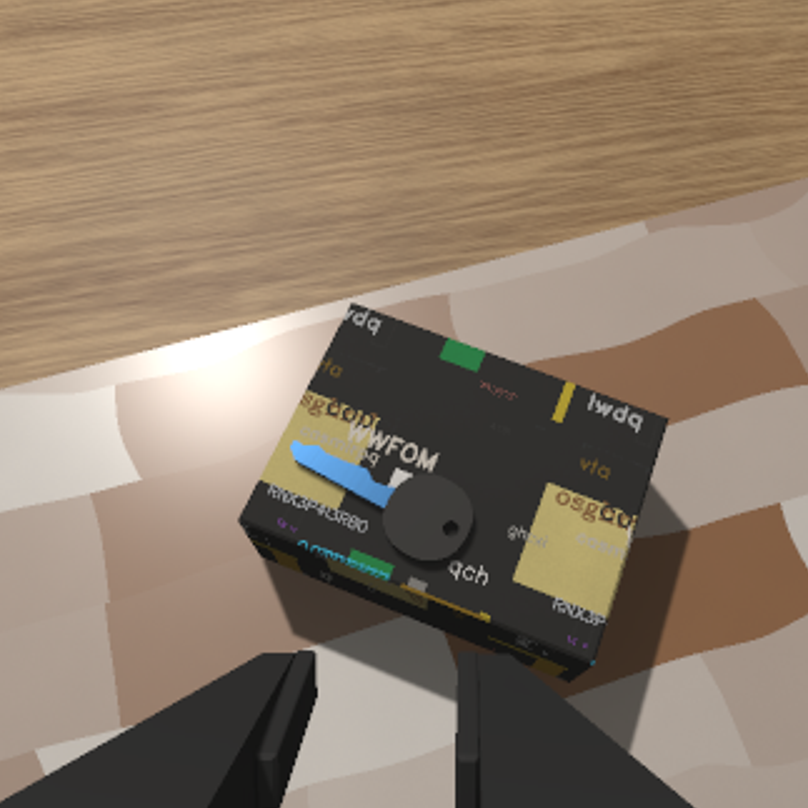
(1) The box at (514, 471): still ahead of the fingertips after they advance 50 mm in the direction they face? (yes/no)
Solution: Yes.
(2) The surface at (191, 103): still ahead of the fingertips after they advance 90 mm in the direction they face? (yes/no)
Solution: Yes.
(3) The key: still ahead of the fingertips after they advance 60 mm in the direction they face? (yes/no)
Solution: Yes.
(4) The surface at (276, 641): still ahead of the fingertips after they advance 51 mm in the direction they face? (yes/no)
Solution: Yes.
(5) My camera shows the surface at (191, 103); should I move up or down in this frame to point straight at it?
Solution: Up.
